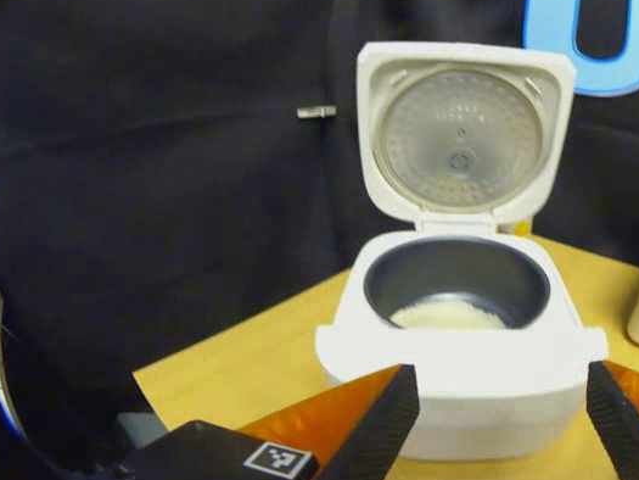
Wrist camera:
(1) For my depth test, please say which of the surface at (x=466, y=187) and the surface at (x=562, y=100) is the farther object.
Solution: The surface at (x=466, y=187).
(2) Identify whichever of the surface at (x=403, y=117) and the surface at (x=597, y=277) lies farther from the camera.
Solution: The surface at (x=597, y=277).
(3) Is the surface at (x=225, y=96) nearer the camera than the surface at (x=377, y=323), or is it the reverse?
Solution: The surface at (x=377, y=323).
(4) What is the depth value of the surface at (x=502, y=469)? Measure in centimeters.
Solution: 31.0cm.
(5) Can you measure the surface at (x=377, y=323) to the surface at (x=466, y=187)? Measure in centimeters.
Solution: 22.1cm.
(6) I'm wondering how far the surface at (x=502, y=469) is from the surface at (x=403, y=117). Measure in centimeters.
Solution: 44.7cm.
